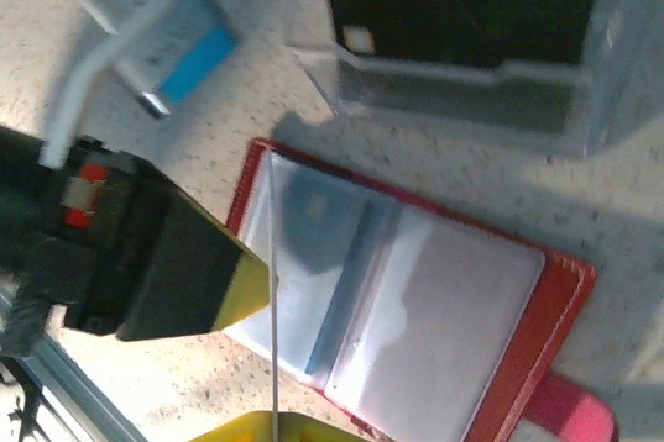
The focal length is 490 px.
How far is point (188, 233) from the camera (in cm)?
17.8
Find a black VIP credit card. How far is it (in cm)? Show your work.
Position in the image: (470, 14)
Endpoints: (333, 16), (590, 14)
Apparent size = √((590 - 333)² + (16 - 14)²) = 257 px
Real size ≈ 8.2 cm
Distance from the camera = focal length × real size / apparent size = 490 × 8.2 / 257 = 15.6 cm
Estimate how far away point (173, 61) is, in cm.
15.9
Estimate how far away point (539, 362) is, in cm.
16.8
